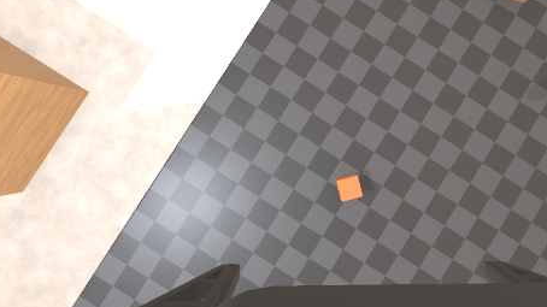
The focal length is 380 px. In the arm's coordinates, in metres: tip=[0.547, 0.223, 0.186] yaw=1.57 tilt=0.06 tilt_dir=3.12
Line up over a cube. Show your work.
Cube: pixel (348, 187)
Where the gripper would land: (326, 185)
Offset right in the picture ≈ 0.022 m
Offset up in the picture ≈ 0.001 m
Picture right, in the arm's axes = (cos(yaw), sin(yaw)) = (cos(1.57), sin(1.57)) = (0.001, 1.000)
Picture up, in the arm's axes = (-sin(yaw), cos(yaw)) = (-1.000, 0.001)
Move = offset right × picture right + offset up × picture up = 0.022 × (0.001, 1.000) + 0.001 × (-1.000, 0.001) = (-0.001, 0.022) m
New position = tip + move = (0.547, 0.223) + (-0.001, 0.022) = (0.546, 0.245) m
Distance to move = √((-0.001)² + 0.022²) = 0.022 m
Lined up to begin with (within 0.02 m)? 0.022 ≥ 0.02, so no
